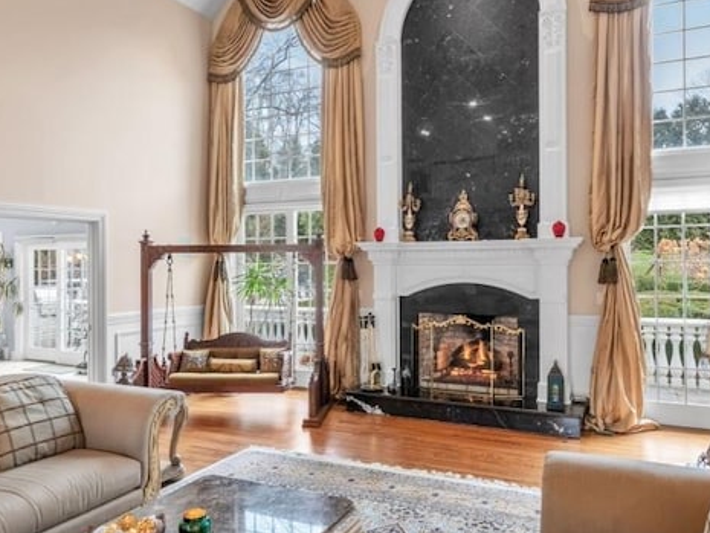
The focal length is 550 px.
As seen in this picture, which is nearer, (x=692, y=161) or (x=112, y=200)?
(x=692, y=161)

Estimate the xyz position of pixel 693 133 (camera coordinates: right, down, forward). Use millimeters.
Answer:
(3038, -1190, 4780)

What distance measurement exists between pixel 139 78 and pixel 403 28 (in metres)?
2.92

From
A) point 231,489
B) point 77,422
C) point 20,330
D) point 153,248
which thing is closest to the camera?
point 231,489

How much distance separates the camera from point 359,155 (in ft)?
19.6

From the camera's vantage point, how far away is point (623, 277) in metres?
4.76

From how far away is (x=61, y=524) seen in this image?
2.67m

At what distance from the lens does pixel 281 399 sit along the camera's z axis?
6.09 meters

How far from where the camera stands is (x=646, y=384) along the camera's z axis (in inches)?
193

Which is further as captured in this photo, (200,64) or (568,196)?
(200,64)

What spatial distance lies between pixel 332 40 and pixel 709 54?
12.2ft

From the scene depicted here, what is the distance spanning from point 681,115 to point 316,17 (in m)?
3.94

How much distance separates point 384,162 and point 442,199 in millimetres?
750

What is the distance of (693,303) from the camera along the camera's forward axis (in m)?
4.81

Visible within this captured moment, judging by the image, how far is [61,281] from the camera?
8879 mm

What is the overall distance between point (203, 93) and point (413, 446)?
498 cm

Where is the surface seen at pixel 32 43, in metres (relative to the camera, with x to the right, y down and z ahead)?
(-2.89, -2.01, 5.00)

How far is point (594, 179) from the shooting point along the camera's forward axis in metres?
4.84

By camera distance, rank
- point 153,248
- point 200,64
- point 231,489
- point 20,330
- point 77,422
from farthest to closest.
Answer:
1. point 20,330
2. point 200,64
3. point 153,248
4. point 77,422
5. point 231,489

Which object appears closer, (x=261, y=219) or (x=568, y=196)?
(x=568, y=196)

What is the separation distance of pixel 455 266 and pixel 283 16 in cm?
361

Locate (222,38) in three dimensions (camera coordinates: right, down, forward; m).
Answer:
(-1.65, -2.84, 6.85)

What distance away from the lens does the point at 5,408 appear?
9.71ft
